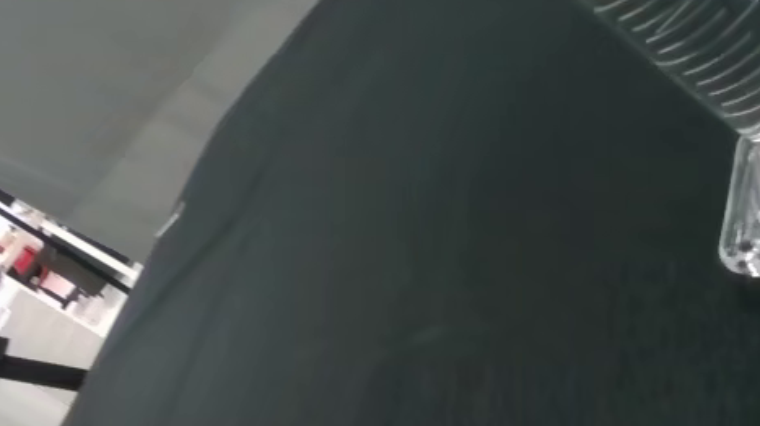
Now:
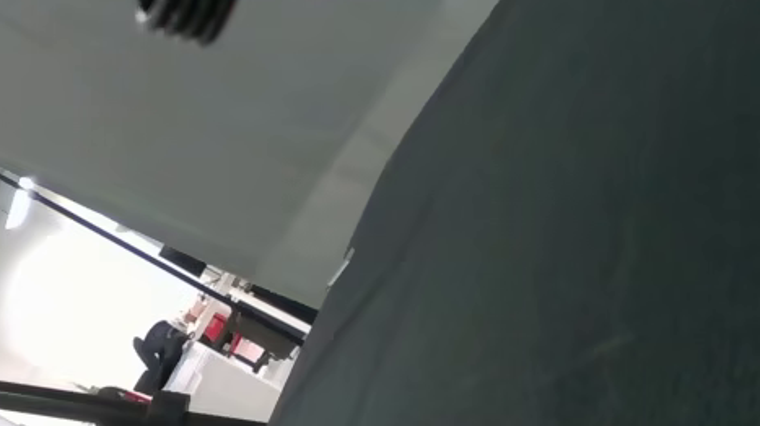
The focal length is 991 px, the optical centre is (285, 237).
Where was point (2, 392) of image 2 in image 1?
out of view
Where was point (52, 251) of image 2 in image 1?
out of view
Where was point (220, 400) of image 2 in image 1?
[31, 339]
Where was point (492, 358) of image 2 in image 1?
[320, 335]
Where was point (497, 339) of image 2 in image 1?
[326, 317]
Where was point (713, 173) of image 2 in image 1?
[524, 194]
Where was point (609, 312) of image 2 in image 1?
[428, 307]
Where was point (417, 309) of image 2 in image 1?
[249, 277]
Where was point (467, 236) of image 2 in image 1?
[301, 213]
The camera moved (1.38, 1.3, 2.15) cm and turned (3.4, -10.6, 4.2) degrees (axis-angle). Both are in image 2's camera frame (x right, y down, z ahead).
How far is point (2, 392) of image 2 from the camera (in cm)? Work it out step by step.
In image 1: out of view, so can't triangulate
Estimated depth ≈ 85.0 cm
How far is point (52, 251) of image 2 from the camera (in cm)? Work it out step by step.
In image 1: out of view, so can't triangulate
Estimated depth ≈ 727.7 cm
